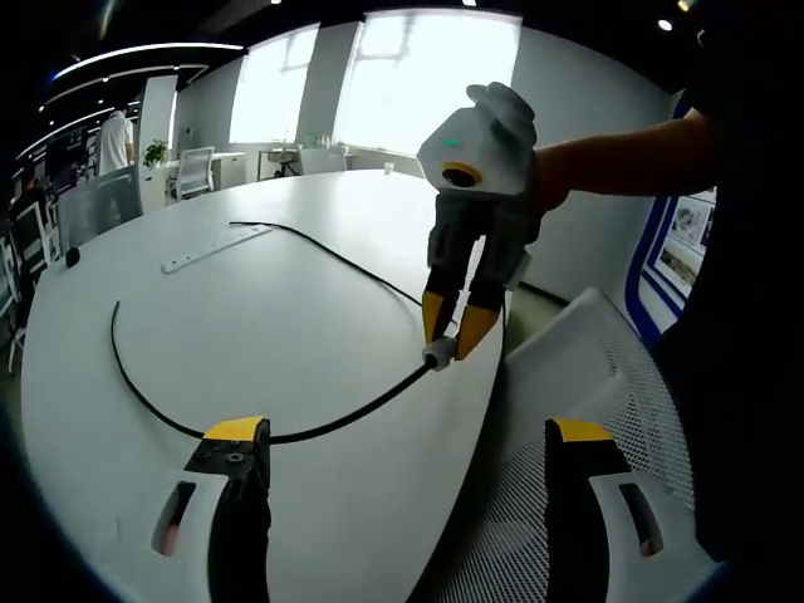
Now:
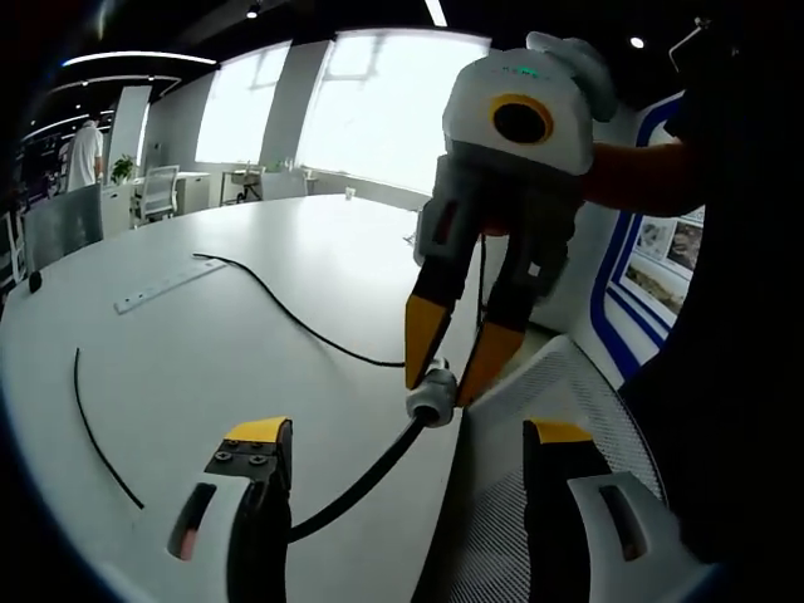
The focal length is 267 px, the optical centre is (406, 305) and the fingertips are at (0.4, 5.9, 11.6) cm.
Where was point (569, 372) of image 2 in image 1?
[601, 322]
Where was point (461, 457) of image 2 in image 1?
[497, 405]
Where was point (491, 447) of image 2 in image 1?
[527, 397]
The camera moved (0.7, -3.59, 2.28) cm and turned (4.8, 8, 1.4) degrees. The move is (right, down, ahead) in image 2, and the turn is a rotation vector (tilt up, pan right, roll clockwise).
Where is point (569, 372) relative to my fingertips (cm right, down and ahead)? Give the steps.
In image 1: (601, 322)
Lens distortion: too large to triangulate
Estimated depth ≈ 23.6 cm
Right of the camera ≈ 17.1 cm
Down from the camera ≈ 7.1 cm
From the fingertips = (right, down, depth) - fingertips = (17.1, 7.1, 23.6) - (0.4, 5.9, 11.6) = (16.7, 1.2, 12.0) cm
Between the fingers? no
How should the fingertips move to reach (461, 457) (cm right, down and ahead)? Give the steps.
In image 1: (497, 405)
Lens distortion: too large to triangulate
Estimated depth ≈ 28.1 cm
Right of the camera ≈ 6.7 cm
Down from the camera ≈ 18.6 cm
From the fingertips = (right, down, depth) - fingertips = (6.7, 18.6, 28.1) - (0.4, 5.9, 11.6) = (6.3, 12.7, 16.5) cm
Between the fingers? no
